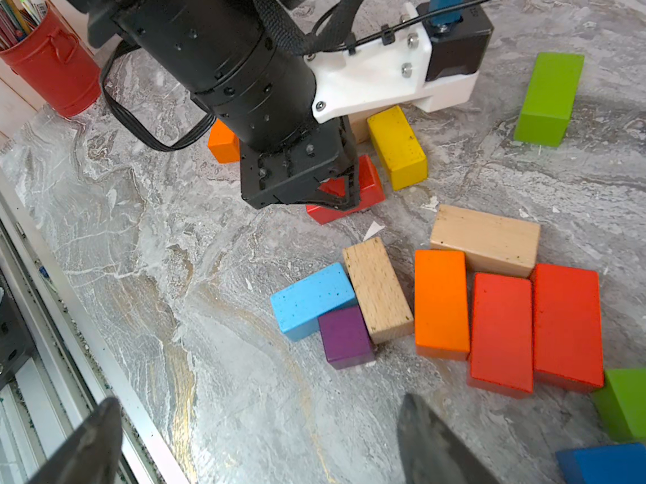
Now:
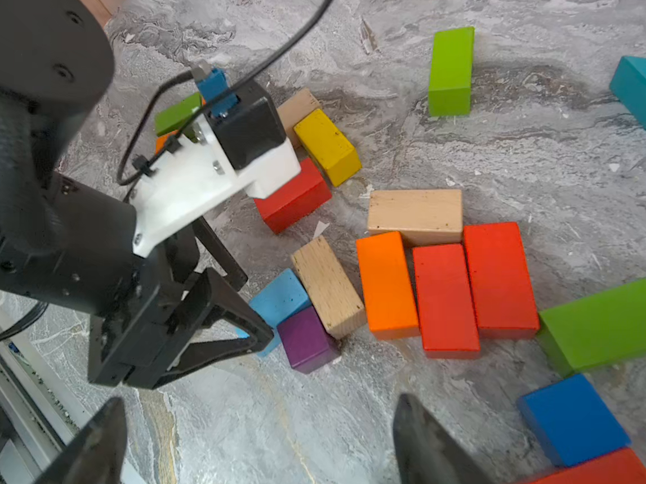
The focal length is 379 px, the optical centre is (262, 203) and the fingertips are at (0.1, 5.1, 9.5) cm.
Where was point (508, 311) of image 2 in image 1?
[571, 361]
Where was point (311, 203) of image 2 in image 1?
[370, 201]
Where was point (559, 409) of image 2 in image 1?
[609, 473]
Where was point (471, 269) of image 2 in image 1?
[537, 308]
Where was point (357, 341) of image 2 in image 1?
[395, 350]
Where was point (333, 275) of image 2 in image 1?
[385, 279]
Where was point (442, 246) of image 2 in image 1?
[509, 278]
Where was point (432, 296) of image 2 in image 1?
[489, 325]
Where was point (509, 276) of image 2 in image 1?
[579, 325]
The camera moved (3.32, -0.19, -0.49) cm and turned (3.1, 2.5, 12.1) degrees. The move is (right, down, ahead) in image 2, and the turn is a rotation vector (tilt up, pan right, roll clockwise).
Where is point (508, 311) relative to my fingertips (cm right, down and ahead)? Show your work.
Match in image 1: (571, 361)
Lens distortion: small
Without the rotation = (571, 361) rotated by (-3.1, -2.5, -12.1) degrees = (577, 313)
Parallax in x = 577 - 508 = 69 px
Pixels from centre = 577 - 262 = 315 px
Depth = (focal length * move right - pixels from centre * move ahead) / parallax = (379 * 3.32 - 315 * (-0.49)) / 69 = (1258.28 - (-154.35)) / 69 = 1412.63 / 69 = 20.5 cm
Right of the camera ≈ 13.4 cm
Down from the camera ≈ 5.5 cm
Offset = (right, down, depth) - fingertips = (13.4, 5.5, 20.5) - (0.1, 5.1, 9.5) = (13.3, 0.4, 11.0) cm
Would closing now pinch that exact spot? no
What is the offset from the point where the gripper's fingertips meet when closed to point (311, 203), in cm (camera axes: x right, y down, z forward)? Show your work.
Match in image 1: (370, 201)
Lens distortion: small
Without the rotation = (370, 201) rotated by (-3.1, -2.5, -12.1) degrees = (352, 201)
Parallax in x = 352 - 311 = 41 px
Pixels from centre = 352 - 262 = 90 px
Depth = (focal length * move right - pixels from centre * move ahead) / parallax = (379 * 3.32 - 90 * (-0.49)) / 41 = (1258.28 - (-44.1)) / 41 = 1302.38 / 41 = 31.8 cm
Right of the camera = (x - centre x) * depth / focal length = (311 - 262) * 31.8 / 379 = 4.1 cm
Down from the camera = (y - centre y) * depth / focal length = (203 - 203) * 31.8 / 379 = 0.0 cm
Offset = (right, down, depth) - fingertips = (4.1, 0.0, 31.8) - (0.1, 5.1, 9.5) = (4.0, -5.1, 22.3) cm
Would closing now pinch that exact spot? no
